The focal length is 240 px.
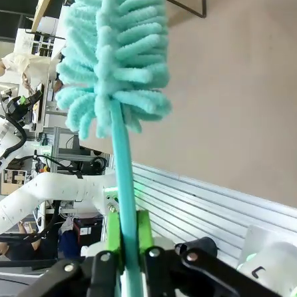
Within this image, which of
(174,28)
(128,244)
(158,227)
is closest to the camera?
(128,244)

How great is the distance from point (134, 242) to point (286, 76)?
367 mm

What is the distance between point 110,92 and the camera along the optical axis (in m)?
0.141

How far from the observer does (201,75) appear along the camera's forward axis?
54.0 cm

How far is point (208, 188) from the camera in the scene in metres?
0.651

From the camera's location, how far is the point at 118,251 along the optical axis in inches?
4.44

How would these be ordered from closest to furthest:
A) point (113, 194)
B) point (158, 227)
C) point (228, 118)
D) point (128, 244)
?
point (128, 244)
point (228, 118)
point (158, 227)
point (113, 194)

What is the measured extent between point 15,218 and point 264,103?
935 mm

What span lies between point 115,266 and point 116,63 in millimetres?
112

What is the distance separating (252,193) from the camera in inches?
15.48

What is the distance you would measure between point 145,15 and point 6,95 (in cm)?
105.1

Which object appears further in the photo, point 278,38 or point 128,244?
point 278,38

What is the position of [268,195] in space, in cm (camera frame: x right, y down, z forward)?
(20.0, 7.6, 36.4)

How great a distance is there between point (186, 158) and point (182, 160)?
16mm

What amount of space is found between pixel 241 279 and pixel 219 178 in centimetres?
40.3

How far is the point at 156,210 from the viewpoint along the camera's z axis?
0.855m

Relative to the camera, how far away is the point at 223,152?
0.470 metres

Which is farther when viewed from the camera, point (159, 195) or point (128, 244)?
point (159, 195)

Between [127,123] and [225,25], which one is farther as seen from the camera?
[225,25]

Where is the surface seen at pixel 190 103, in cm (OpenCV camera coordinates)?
(10.2, -10.9, 57.8)

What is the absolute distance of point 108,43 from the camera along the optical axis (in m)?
0.138

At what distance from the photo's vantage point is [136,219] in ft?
0.449

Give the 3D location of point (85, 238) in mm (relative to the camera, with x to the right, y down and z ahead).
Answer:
(-714, 1043, 2620)
